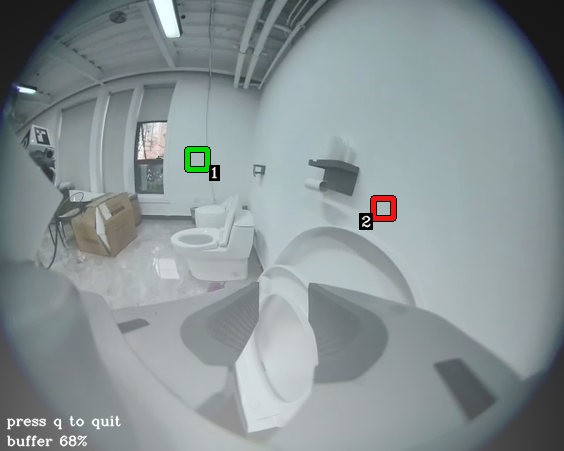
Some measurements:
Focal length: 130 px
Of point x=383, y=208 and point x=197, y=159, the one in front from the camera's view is point x=383, y=208.
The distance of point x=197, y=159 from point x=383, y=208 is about 270 cm.
